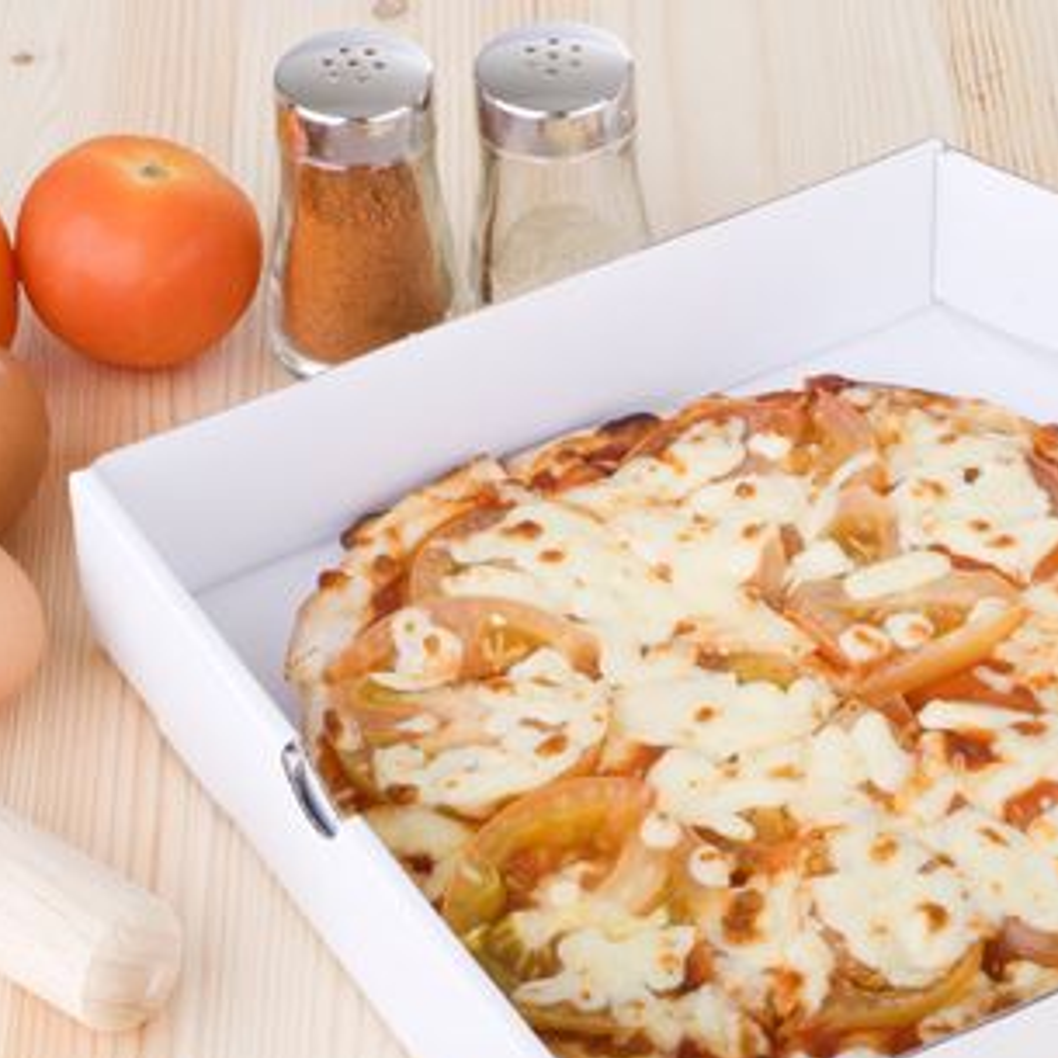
<question>how far between the point at (473, 726) and the red tomato at (137, 251)
Report lengths in millimetres.</question>
<answer>153 millimeters</answer>
<question>What distance is the pizza crust from the camera at? Report lengths in millimetres.</question>
<answer>971 millimeters</answer>
<question>Camera distance of the glass spice shaker at (355, 199)? Report lengths in millimetres.</question>
<answer>977 millimeters</answer>
